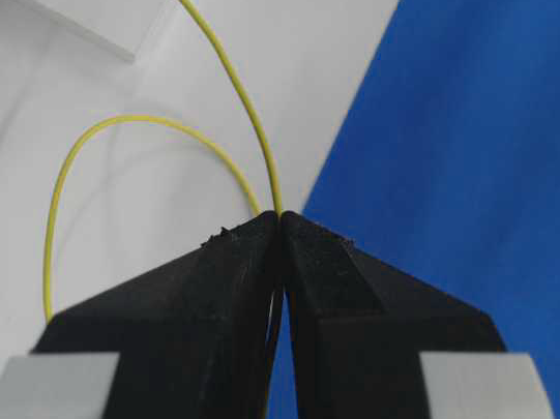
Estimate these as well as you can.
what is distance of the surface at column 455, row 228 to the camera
Seen from the camera, the surface at column 455, row 228 lies at a depth of 30.4 cm.
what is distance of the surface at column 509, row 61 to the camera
Seen from the camera, the surface at column 509, row 61 lies at a depth of 31.8 cm.
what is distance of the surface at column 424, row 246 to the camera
Seen from the camera, the surface at column 424, row 246 lies at a depth of 29.7 cm.
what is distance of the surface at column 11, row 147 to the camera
Seen from the camera, the surface at column 11, row 147 lies at a depth of 23.7 cm.
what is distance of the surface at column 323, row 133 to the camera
Seen from the camera, the surface at column 323, row 133 lies at a depth of 28.0 cm.
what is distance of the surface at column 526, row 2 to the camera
Seen from the camera, the surface at column 526, row 2 lies at a depth of 32.1 cm.
